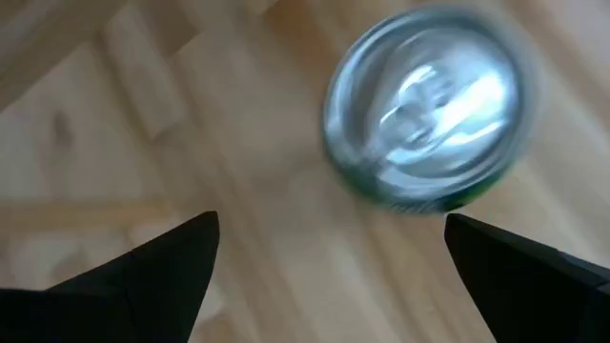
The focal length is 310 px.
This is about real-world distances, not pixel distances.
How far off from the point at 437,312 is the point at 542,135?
0.13 meters

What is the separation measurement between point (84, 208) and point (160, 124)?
99 millimetres

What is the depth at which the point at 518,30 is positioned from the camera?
0.637ft

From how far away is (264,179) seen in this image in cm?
22.5

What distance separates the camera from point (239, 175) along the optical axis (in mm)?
230

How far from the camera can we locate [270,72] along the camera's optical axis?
230mm

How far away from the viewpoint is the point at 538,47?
0.19 metres

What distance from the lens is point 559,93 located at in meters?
0.19

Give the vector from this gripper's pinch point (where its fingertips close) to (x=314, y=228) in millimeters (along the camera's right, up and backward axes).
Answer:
(-8, -21, -106)

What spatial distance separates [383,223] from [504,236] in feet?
0.40

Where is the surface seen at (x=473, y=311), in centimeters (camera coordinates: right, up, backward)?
(10.1, -8.7, -19.1)

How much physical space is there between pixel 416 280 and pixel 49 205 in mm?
308

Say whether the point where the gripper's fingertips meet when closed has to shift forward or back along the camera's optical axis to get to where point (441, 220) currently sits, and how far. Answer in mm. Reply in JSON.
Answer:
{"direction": "forward", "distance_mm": 89}

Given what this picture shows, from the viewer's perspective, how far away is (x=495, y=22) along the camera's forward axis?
198 mm

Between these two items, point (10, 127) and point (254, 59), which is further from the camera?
point (10, 127)

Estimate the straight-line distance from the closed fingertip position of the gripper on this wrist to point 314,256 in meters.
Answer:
0.11

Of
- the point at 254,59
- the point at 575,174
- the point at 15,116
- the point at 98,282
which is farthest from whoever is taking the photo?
the point at 15,116

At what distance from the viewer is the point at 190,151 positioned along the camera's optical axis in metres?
0.24

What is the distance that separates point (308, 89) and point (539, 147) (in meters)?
0.15

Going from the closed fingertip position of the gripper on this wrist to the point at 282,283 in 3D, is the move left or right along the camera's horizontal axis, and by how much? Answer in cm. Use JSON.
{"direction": "left", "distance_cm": 3.1}

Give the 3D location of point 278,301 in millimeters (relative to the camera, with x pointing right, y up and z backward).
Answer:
(-23, -92, -217)

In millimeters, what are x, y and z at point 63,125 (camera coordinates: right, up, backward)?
(-218, 41, -269)

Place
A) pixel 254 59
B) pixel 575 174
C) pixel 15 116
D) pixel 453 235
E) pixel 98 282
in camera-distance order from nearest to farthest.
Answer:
pixel 98 282, pixel 453 235, pixel 575 174, pixel 254 59, pixel 15 116

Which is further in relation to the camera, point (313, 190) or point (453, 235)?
point (313, 190)

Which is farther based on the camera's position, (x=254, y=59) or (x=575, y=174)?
(x=254, y=59)

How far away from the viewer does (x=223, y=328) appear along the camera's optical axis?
8.86 inches

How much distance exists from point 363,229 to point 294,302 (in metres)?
0.07
